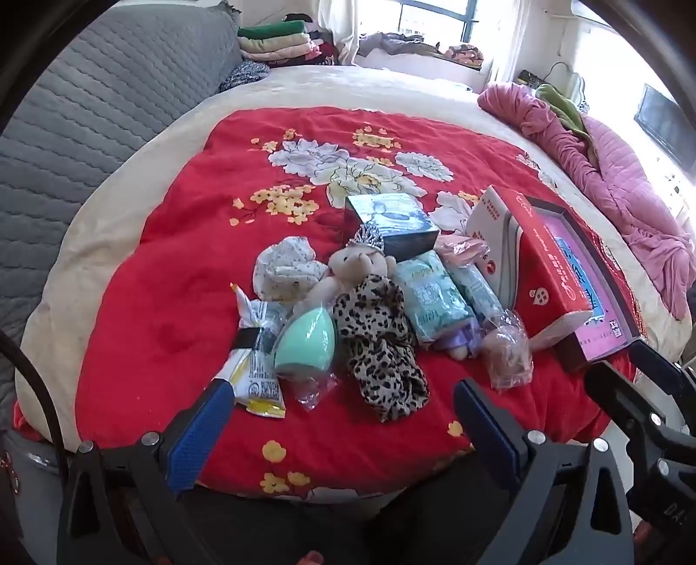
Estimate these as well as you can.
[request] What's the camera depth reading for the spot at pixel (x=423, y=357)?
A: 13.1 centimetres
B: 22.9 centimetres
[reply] B
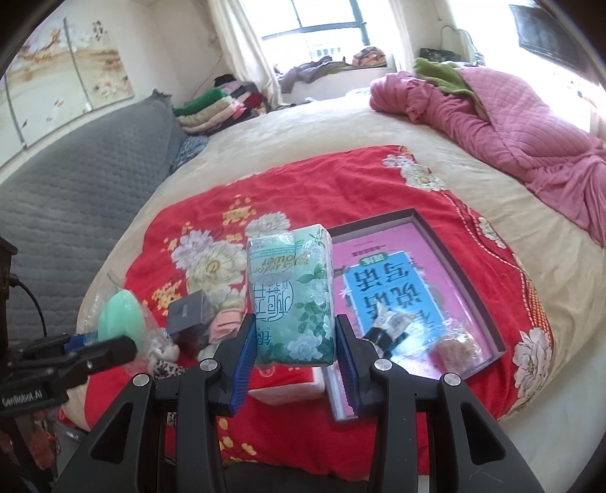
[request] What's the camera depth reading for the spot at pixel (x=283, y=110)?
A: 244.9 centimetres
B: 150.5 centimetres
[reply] B
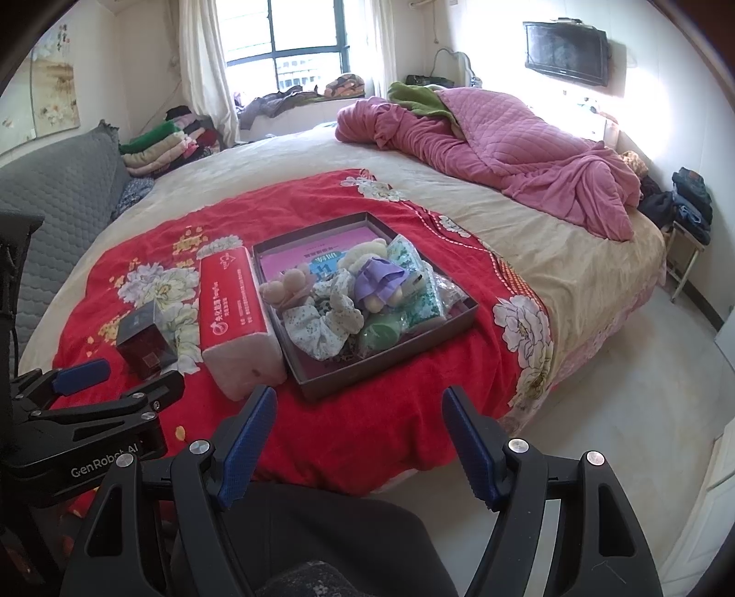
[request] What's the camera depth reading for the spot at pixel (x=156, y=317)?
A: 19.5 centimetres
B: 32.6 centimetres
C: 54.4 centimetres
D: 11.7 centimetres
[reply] B
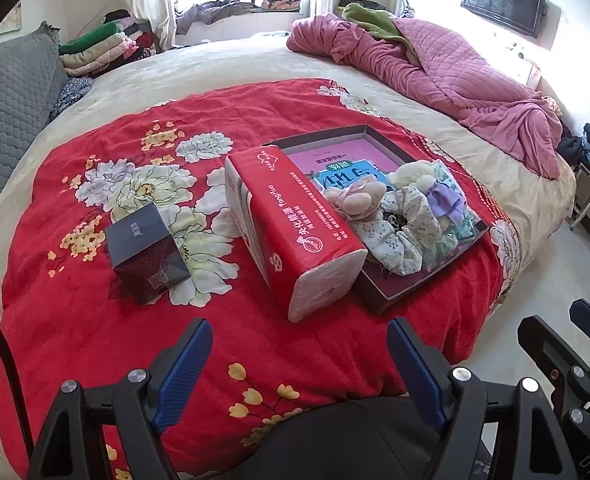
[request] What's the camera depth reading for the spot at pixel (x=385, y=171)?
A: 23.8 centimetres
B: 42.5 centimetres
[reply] B
